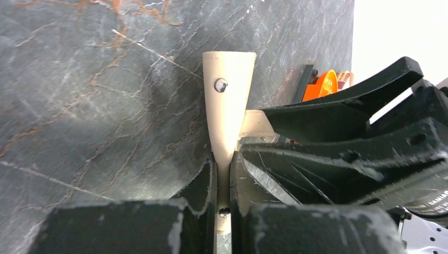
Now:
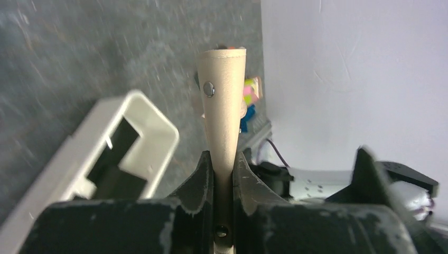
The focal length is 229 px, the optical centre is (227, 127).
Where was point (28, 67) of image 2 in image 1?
out of view
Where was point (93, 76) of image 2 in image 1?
out of view
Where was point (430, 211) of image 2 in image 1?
out of view
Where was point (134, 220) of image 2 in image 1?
on the gripper
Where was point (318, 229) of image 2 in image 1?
on the gripper
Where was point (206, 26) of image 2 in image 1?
[288, 54]
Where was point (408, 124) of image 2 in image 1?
out of view
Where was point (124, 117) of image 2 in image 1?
out of view
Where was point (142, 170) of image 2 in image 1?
out of view
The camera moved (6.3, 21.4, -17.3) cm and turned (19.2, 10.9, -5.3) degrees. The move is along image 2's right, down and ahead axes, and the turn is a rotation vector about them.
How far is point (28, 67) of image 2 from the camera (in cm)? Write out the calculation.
Same point in image 1: out of view, so can't triangulate
Depth by eye: about 21.2 cm
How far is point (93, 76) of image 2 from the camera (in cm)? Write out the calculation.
Same point in image 1: out of view, so can't triangulate
Depth by eye: about 26.6 cm
